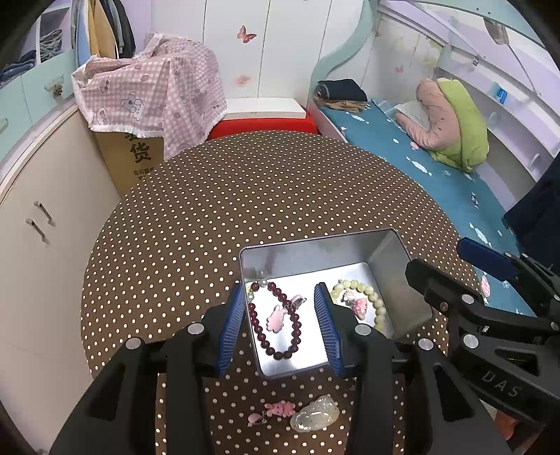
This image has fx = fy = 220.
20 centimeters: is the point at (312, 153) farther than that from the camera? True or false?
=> true
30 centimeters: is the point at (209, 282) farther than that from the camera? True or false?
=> false
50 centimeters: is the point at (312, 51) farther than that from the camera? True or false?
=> true
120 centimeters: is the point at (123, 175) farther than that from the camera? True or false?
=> false
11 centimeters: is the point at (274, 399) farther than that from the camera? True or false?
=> true
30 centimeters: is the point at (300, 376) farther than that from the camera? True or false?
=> false
